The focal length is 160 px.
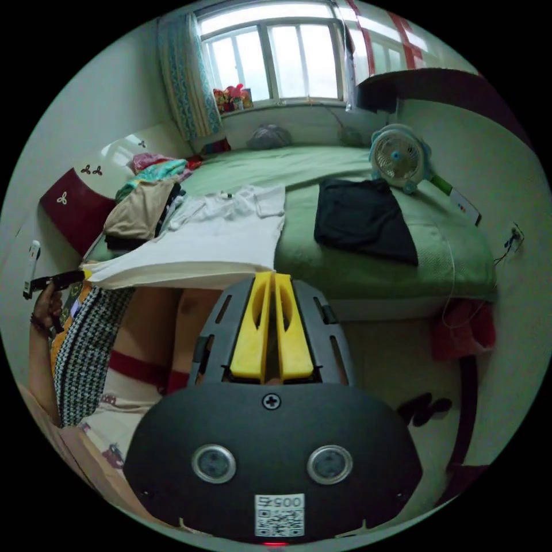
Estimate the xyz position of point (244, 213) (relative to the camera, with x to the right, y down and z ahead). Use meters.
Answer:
(-0.125, -0.250, 0.566)

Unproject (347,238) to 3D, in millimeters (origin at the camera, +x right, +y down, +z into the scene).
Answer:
(186, -112, 404)

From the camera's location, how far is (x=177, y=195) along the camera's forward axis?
2.313 feet

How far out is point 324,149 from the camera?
1.135 m

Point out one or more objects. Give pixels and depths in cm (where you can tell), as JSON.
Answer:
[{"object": "bed", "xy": [367, 271], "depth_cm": 39.4}, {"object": "white t-shirt", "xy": [222, 238]}]

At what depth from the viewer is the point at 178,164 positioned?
978 millimetres

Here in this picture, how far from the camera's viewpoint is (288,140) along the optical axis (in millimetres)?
1349

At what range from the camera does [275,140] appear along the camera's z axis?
4.219 feet

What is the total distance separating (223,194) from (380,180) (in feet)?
2.354

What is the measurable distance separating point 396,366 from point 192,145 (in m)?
2.945

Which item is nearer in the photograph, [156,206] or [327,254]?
[327,254]

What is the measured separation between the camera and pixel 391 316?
0.712 metres

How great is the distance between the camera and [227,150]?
1.527m

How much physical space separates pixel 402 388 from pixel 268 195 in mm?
1145

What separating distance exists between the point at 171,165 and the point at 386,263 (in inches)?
59.94

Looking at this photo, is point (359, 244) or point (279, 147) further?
point (279, 147)

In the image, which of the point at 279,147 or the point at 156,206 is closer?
the point at 156,206

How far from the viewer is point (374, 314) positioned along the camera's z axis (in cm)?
70.3
